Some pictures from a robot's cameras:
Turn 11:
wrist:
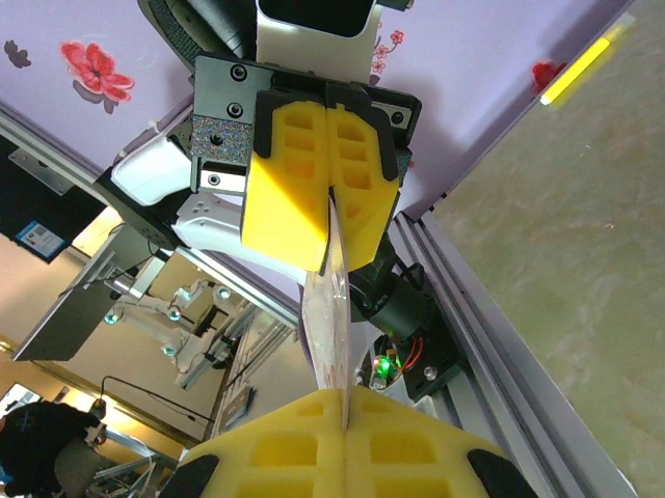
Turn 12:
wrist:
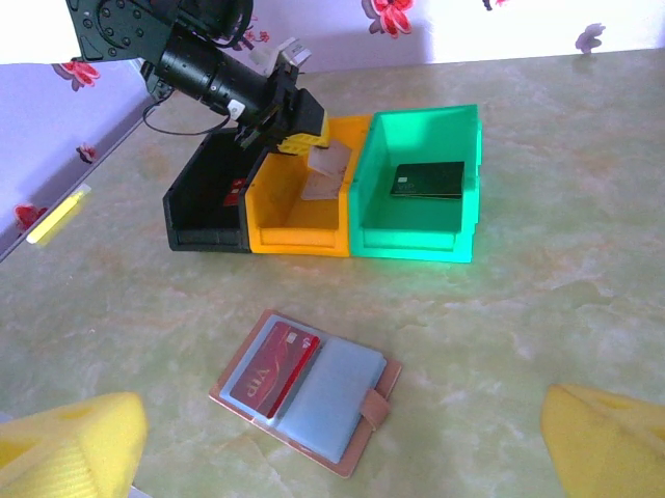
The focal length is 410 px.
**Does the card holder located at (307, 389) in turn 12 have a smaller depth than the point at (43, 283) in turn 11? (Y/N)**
Y

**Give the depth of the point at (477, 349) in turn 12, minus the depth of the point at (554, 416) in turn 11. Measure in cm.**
7.5 cm

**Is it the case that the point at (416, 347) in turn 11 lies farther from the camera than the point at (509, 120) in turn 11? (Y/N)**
N

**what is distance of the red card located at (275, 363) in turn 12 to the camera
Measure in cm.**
about 38.6 cm

